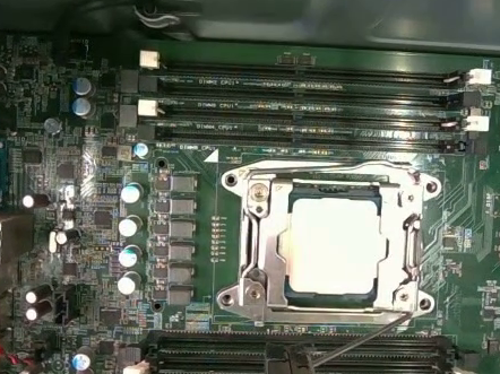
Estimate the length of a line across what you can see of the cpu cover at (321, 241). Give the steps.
Real size ~ 8.3 cm
Edge pixels: (238, 242), (420, 240)
Size in pixels = sqrt((420 - 238)**2 + (242 - 240)**2) = 182 px
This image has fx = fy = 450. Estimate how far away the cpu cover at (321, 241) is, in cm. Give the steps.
Distance from the camera = focal length * real size / size in pixels = 450 * 8.3 / 182 = 20.5 cm
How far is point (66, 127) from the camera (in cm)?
20.2
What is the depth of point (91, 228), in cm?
20.4
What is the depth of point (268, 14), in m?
0.178
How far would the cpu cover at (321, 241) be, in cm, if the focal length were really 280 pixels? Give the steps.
Distance from the camera = focal length * real size / size in pixels = 280 * 8.3 / 182 = 12.8 cm
